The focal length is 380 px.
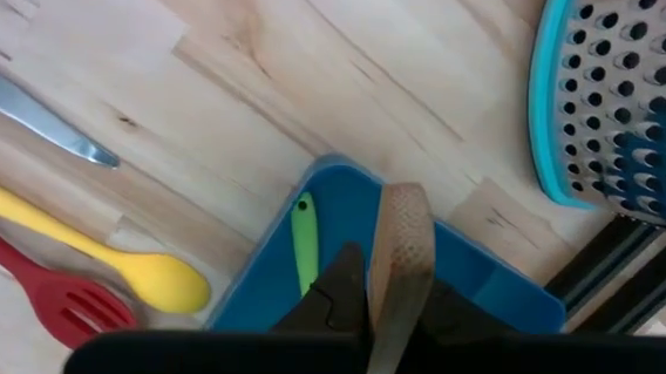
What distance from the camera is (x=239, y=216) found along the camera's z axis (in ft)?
0.872

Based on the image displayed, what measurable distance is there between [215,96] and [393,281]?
0.689 feet

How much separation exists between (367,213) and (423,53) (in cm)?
11.3

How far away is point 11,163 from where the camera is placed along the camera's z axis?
243mm

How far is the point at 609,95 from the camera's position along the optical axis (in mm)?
189

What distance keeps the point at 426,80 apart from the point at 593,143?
10.2cm

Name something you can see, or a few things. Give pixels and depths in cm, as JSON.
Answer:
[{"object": "red turner", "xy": [63, 307], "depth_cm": 26.6}, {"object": "yellow spoon", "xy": [135, 271], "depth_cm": 26.8}]

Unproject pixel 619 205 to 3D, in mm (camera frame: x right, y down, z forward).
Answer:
(157, 10, 206)

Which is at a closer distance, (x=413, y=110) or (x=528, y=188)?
(x=413, y=110)

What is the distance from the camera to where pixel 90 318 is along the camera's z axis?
272 millimetres

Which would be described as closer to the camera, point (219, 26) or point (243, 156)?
point (219, 26)

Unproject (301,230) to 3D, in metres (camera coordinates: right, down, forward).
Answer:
(-0.021, 0.029, 0.257)

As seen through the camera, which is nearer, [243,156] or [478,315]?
[478,315]

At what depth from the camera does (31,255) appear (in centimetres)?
26.2

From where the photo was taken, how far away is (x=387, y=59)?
0.789 ft

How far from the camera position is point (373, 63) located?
241mm

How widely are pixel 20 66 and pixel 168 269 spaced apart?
0.155 m

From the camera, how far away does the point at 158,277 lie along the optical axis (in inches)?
10.66
